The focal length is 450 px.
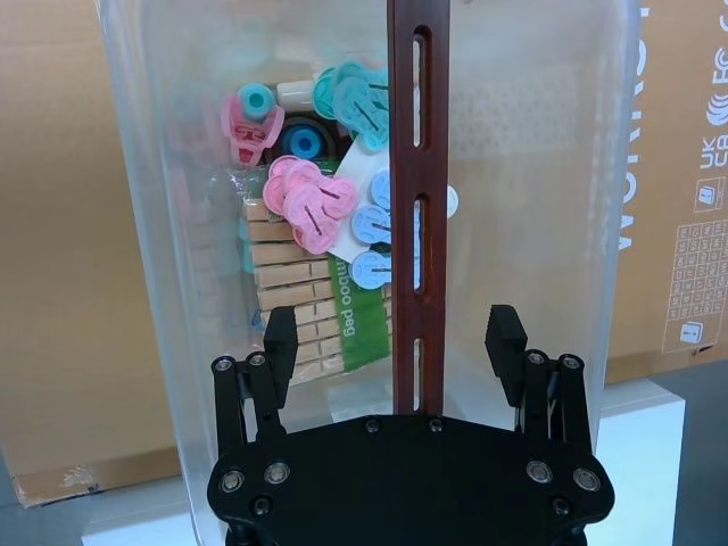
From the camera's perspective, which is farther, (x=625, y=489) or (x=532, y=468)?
(x=625, y=489)

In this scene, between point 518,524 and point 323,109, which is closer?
point 518,524

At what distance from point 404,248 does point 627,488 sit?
400 millimetres

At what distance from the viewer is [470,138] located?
0.327 meters

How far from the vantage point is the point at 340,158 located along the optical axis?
29.4 cm

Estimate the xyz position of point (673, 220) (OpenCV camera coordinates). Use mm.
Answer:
(271, -47, 383)

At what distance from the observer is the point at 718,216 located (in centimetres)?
39.2

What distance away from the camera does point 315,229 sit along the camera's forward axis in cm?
27.5

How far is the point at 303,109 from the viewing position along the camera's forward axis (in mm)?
290

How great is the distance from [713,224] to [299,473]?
44.4cm

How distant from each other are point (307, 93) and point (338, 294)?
0.133 meters

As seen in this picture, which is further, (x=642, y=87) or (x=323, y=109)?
(x=642, y=87)

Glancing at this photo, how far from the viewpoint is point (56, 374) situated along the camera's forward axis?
1.039 ft

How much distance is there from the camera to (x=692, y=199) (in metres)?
0.382

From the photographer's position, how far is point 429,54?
0.154 meters

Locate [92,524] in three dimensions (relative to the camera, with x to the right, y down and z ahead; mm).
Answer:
(-197, 184, 323)

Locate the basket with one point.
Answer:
(160, 286)

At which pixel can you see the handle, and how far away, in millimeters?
(415, 149), 157 millimeters

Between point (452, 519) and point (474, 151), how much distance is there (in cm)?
28.1
